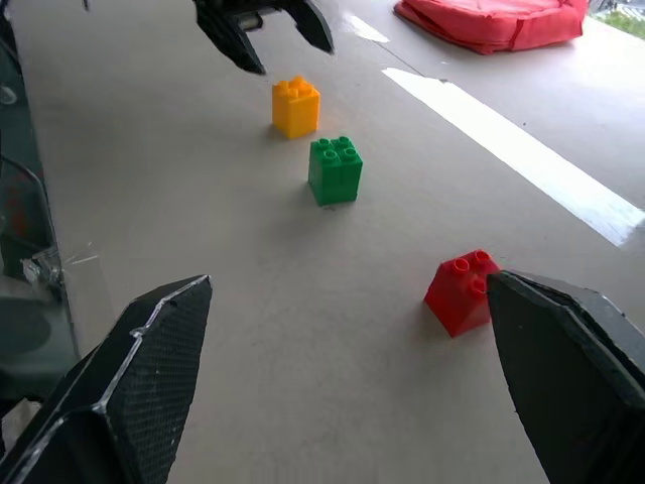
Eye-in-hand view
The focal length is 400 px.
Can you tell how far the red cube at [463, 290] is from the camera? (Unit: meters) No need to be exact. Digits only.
0.21
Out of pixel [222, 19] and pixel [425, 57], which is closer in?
pixel [222, 19]
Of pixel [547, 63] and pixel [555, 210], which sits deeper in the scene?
pixel [547, 63]
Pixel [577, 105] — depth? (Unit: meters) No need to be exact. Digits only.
0.41
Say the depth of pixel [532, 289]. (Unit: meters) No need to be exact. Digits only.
0.08
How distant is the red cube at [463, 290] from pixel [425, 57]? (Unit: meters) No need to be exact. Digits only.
0.35
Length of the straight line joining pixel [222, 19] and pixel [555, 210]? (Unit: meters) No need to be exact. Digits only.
0.30
